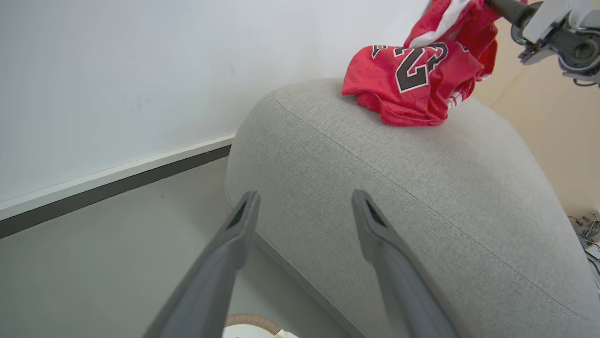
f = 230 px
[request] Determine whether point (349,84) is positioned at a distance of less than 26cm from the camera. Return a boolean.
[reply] false
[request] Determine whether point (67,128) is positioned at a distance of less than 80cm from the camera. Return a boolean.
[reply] true
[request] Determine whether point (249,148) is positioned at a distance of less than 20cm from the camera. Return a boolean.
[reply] false
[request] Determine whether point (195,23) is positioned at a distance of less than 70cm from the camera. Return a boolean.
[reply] true
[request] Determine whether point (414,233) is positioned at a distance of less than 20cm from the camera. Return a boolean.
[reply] false
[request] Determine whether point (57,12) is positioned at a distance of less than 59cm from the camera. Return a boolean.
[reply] true
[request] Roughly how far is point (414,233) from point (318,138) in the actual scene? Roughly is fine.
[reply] 16cm
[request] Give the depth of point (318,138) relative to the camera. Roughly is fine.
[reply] 31cm
